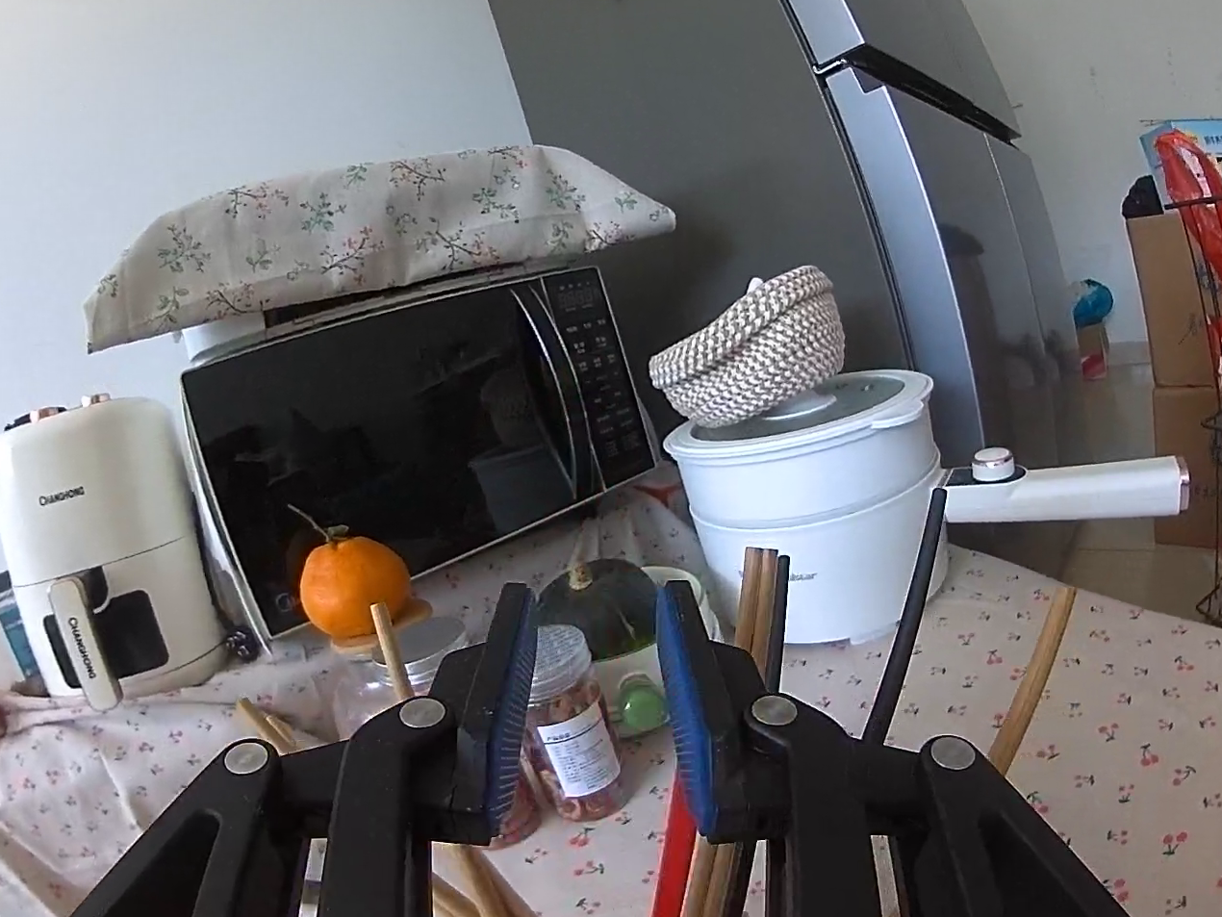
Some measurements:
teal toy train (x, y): not in the image
